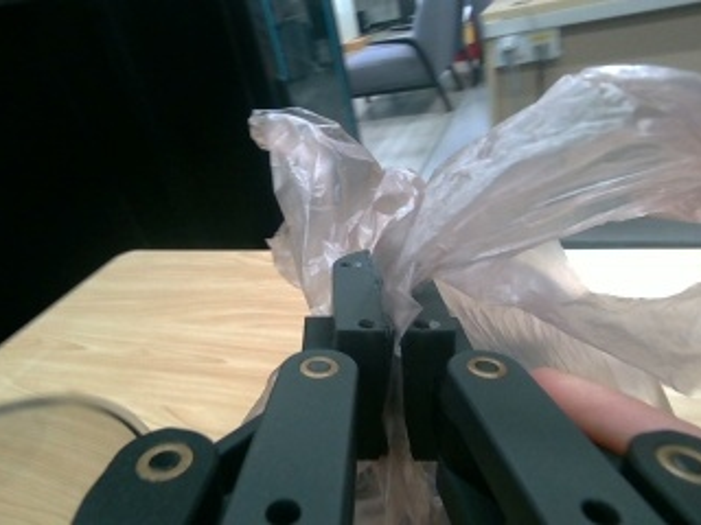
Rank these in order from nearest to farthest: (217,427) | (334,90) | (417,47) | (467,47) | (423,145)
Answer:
(217,427) → (334,90) → (423,145) → (417,47) → (467,47)

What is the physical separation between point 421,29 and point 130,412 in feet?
10.728

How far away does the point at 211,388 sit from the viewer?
0.396 meters

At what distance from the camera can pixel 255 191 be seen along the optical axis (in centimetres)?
153.6

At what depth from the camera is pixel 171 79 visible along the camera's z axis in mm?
1378

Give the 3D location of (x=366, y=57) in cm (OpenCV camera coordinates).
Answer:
(11.2, -142.2, 330.1)

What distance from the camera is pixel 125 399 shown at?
1.336 ft

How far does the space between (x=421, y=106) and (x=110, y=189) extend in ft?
8.451

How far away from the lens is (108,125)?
1.310 m

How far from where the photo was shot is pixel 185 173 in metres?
1.492

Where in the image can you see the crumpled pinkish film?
[487,219]

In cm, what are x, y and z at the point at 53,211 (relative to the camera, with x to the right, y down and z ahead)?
(-76.3, -13.2, 119.1)

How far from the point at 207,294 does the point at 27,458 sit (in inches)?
8.77

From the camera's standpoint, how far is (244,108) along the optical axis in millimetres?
1401

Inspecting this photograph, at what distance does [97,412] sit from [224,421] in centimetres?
13.0

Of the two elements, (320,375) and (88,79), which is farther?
(88,79)

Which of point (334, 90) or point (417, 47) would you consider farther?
point (417, 47)

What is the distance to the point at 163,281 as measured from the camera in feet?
1.908
